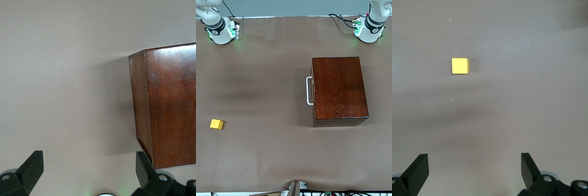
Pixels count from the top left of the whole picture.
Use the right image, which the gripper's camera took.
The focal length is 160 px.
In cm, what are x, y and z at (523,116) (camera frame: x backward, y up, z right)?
(-59.9, -7.2, 12.5)

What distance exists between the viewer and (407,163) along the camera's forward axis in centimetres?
64.9

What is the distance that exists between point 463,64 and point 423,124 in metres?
0.294

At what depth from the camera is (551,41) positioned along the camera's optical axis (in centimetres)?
54.0

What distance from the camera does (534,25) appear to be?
1.740ft

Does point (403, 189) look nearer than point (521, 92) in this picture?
Yes

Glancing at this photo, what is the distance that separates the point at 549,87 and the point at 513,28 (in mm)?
240

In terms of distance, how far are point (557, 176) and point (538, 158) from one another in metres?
0.118

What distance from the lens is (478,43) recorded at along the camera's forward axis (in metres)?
0.544

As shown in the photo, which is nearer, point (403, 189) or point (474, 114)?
point (403, 189)

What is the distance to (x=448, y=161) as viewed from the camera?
2.112 ft

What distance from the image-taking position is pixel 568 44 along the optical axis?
54.2cm

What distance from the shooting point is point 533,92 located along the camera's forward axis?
57.8cm

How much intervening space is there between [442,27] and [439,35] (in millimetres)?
28

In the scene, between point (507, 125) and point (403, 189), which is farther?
point (507, 125)

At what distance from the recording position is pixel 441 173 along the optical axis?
656 mm

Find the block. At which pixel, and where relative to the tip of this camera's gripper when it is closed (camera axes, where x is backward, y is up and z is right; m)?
(460, 65), offset (-0.343, 0.164, -0.080)

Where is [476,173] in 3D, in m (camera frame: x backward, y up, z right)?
(-0.654, -0.316, -0.056)
